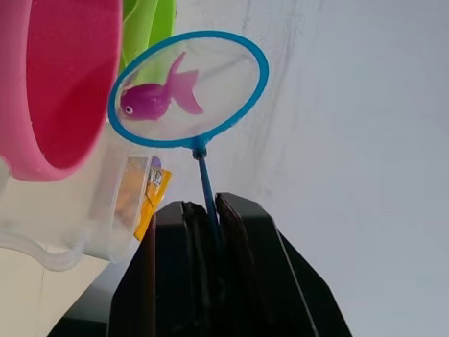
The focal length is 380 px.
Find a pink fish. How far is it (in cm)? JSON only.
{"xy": [147, 101], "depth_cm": 17.4}
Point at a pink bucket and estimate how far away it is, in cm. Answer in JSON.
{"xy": [2, 65], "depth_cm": 10.8}
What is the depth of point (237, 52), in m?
0.185
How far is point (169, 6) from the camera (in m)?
0.311
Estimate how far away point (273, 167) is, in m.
0.723
